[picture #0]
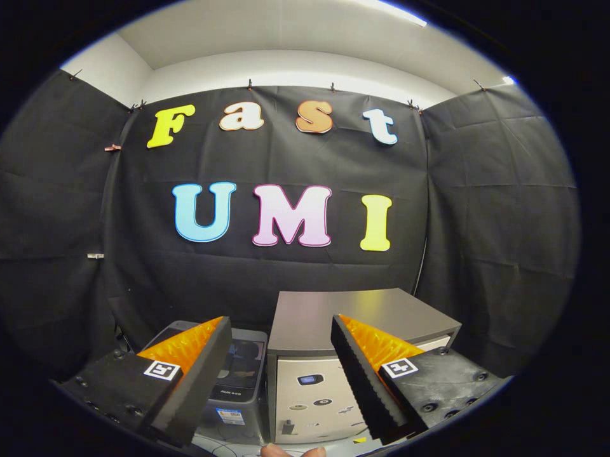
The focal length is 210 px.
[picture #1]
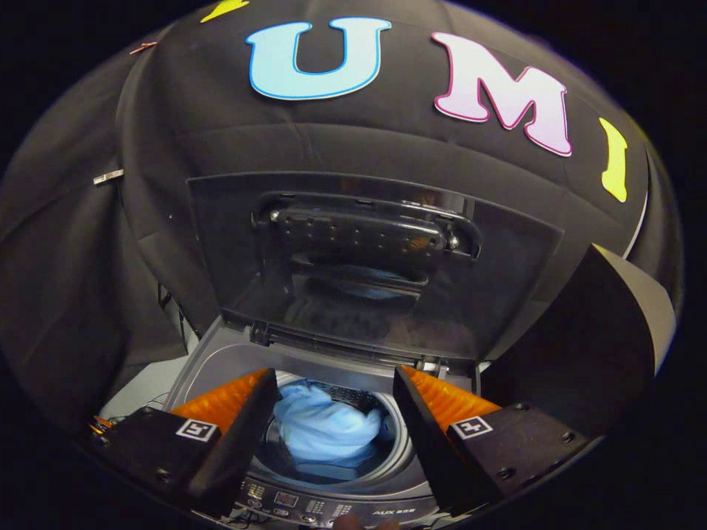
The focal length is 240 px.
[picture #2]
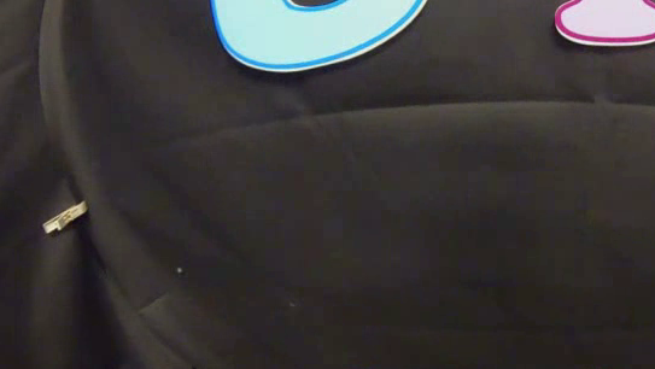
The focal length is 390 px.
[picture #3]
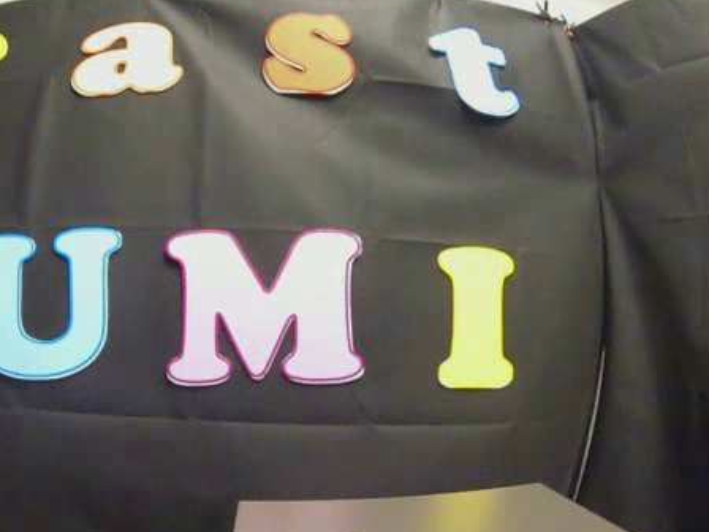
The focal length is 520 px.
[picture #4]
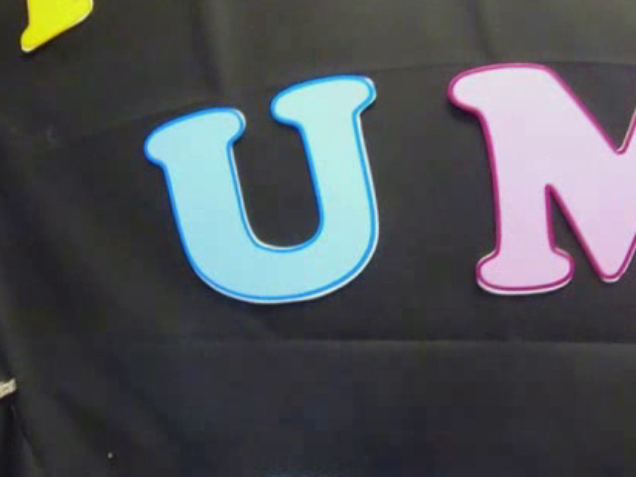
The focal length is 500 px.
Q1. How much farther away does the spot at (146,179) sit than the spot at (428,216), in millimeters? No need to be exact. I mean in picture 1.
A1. Taking the spot at (428,216) as the reference, the spot at (146,179) is farther away by 334 millimetres.

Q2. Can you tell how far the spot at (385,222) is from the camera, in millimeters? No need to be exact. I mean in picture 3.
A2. The camera sees the spot at (385,222) at a depth of 994 millimetres.

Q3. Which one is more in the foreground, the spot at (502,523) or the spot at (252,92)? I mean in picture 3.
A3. Of the spot at (502,523) and the spot at (252,92), the lower depth value goes to the spot at (502,523).

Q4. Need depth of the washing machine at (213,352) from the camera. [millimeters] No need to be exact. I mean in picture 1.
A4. The camera depth at the washing machine at (213,352) is 250 millimetres.

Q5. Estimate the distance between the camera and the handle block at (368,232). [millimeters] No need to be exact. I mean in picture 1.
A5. From where the picture was taken, the handle block at (368,232) is about 194 millimetres away.

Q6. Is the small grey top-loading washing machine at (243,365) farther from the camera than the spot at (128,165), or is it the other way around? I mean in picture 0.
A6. Between the small grey top-loading washing machine at (243,365) and the spot at (128,165), the more distant from the lens is the spot at (128,165).

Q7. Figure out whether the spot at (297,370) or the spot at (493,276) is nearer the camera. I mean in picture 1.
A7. In the depth comparison of the spot at (493,276) and the spot at (297,370), the closer one is the spot at (493,276).

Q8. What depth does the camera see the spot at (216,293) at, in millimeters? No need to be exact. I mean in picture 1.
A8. The distance between the lens and the spot at (216,293) is 275 millimetres.

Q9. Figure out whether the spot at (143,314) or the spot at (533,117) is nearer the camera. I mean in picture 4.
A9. In the depth comparison of the spot at (533,117) and the spot at (143,314), the closer one is the spot at (533,117).

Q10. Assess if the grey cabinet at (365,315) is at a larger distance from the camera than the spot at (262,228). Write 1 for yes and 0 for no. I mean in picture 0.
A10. 0

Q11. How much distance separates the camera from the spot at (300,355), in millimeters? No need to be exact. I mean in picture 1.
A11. The distance from the camera to the spot at (300,355) is 263 millimetres.

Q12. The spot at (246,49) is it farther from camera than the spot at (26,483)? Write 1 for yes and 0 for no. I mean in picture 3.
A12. 1

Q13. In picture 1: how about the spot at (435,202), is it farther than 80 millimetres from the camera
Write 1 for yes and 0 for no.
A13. 1

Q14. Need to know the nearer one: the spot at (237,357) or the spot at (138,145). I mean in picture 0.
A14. Of the spot at (237,357) and the spot at (138,145), the lower depth value goes to the spot at (237,357).

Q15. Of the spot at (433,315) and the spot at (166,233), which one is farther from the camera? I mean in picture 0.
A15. Of the spot at (166,233) and the spot at (433,315), the one with the larger depth is the spot at (166,233).

